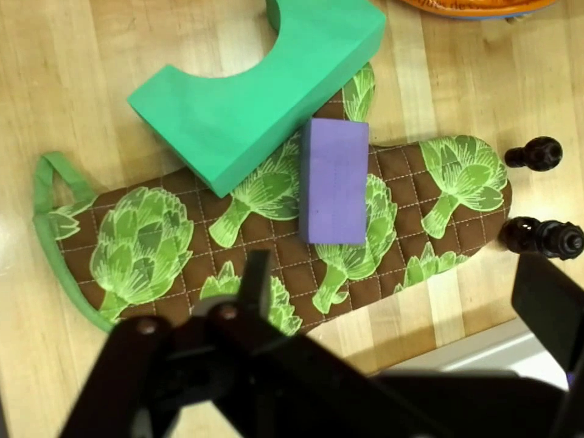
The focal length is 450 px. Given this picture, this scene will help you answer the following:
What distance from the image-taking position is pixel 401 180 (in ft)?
1.041

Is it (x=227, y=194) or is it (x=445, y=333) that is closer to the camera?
(x=227, y=194)

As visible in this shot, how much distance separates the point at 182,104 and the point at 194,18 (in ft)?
0.283

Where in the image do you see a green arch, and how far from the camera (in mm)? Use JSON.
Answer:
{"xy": [263, 104], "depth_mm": 273}

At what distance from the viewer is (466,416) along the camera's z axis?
0.082m

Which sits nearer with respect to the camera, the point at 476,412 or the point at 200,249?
the point at 476,412

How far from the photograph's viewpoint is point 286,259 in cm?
31.3

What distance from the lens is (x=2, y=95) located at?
0.296 m

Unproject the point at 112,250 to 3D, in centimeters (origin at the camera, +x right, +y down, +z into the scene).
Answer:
(-11.3, 2.0, 28.7)

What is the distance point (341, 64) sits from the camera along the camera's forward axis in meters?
0.284

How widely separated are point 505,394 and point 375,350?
0.892 ft

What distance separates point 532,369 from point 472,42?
0.256m

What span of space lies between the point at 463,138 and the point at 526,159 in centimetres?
5.3

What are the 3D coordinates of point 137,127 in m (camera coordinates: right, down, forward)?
(-0.106, -0.063, 0.313)

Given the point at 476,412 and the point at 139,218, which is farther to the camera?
the point at 139,218

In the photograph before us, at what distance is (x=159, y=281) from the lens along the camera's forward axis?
29.5 centimetres

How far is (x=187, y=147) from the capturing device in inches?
10.36

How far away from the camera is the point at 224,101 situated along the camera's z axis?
270mm

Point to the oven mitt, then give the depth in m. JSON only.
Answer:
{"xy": [288, 241], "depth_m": 0.313}
